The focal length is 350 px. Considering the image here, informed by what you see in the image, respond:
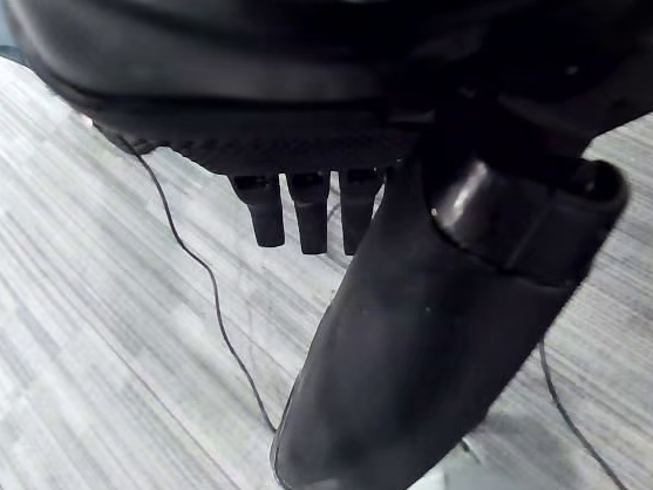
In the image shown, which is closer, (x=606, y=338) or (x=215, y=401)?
(x=606, y=338)

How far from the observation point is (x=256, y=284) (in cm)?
72.2

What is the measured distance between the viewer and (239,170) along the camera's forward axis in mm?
83

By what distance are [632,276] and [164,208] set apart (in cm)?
93.0

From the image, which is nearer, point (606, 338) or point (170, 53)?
point (170, 53)

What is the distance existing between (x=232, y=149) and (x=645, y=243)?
2.433 feet

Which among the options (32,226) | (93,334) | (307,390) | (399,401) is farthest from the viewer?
(32,226)

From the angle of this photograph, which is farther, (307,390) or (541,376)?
(541,376)

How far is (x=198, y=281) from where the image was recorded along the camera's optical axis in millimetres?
756

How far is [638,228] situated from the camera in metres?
0.576

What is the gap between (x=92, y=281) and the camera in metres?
0.823

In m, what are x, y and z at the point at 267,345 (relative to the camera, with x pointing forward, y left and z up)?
(0.672, 0.111, -0.191)

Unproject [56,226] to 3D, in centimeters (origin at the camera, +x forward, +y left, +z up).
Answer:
(90.1, 64.7, 4.2)

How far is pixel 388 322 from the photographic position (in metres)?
0.066

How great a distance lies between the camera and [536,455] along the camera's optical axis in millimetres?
499

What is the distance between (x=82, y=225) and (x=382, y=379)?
3.295ft

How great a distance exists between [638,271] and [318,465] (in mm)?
692

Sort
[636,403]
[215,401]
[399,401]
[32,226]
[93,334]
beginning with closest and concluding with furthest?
1. [399,401]
2. [636,403]
3. [215,401]
4. [93,334]
5. [32,226]

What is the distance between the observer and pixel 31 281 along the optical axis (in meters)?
0.864

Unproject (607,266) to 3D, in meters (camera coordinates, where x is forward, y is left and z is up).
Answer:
(0.566, -0.472, -0.036)

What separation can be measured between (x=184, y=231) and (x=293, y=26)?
32.36 inches

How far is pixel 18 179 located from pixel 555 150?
126.4cm

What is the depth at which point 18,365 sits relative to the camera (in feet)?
2.606
